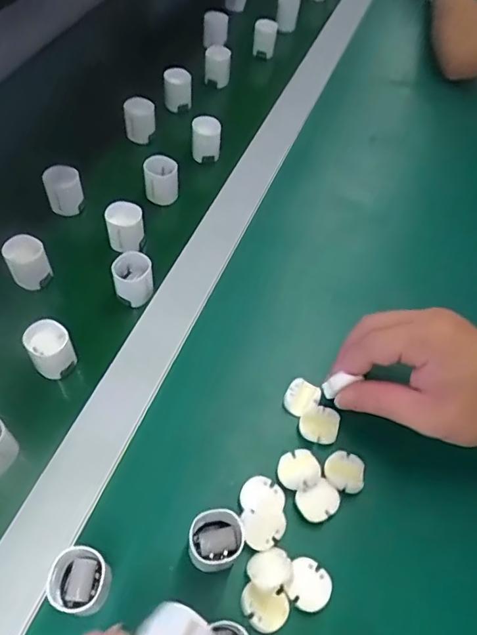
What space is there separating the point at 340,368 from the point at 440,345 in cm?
6.5

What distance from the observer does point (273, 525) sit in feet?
1.01

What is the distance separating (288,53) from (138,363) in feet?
1.54

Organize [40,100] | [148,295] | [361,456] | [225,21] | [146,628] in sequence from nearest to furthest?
[146,628]
[361,456]
[148,295]
[225,21]
[40,100]

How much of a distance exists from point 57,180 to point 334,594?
38.7 centimetres

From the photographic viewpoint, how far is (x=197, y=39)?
0.66 m

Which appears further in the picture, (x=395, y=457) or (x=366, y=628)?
(x=395, y=457)

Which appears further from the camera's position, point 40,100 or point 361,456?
point 40,100

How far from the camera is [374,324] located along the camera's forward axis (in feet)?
1.08

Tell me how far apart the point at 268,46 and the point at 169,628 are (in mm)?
646

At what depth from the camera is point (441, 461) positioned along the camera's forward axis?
1.134 ft

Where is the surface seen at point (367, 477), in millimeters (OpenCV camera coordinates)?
(87, 108, 335)

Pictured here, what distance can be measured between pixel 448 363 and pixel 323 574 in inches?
5.75

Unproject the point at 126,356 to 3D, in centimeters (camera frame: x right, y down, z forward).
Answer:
(-12.7, 4.4, 56.4)

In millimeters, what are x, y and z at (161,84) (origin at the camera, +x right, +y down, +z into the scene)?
(-84, -253, 538)

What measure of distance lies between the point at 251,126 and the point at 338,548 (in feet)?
1.85

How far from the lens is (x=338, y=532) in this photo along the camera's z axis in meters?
0.32

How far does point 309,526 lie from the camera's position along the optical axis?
314mm

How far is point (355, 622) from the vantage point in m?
0.29

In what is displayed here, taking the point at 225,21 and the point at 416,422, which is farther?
the point at 225,21

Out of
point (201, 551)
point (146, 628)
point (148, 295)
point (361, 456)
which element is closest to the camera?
point (146, 628)

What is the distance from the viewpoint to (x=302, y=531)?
31.2 centimetres

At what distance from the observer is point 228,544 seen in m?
0.29
